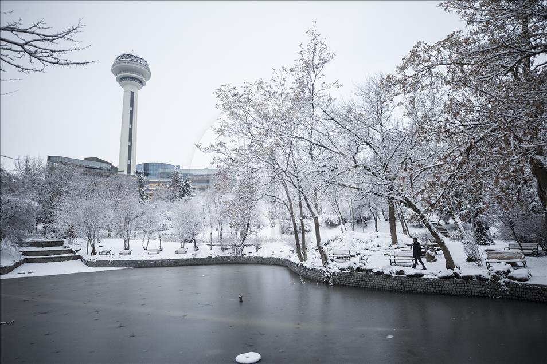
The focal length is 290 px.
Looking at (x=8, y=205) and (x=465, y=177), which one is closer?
(x=465, y=177)

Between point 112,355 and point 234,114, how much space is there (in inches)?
502

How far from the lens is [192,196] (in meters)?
47.6

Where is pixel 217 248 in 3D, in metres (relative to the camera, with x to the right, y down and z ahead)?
(-6.24, 7.39, 32.38)

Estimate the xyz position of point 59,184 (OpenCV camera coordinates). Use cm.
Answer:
(-2389, 29, 3238)

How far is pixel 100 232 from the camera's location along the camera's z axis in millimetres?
36469

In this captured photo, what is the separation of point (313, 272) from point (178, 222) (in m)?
21.8

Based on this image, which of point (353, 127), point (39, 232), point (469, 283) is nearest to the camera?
point (469, 283)

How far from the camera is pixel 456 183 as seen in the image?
263 inches

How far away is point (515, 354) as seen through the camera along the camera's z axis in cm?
555

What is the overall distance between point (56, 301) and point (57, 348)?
6919mm

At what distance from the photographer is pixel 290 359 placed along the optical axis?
5883 millimetres

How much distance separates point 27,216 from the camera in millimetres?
19844

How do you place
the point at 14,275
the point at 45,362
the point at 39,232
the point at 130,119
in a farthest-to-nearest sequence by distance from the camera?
the point at 130,119, the point at 39,232, the point at 14,275, the point at 45,362

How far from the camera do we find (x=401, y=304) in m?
9.86

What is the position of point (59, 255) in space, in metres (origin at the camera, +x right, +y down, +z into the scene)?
(-18.99, 6.55, 25.80)

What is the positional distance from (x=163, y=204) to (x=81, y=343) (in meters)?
40.8

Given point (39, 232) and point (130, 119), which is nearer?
point (39, 232)

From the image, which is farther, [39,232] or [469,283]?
[39,232]

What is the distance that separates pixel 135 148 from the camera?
251ft

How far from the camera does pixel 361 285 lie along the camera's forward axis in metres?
13.3

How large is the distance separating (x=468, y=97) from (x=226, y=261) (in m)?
23.6

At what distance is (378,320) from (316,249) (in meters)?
15.3
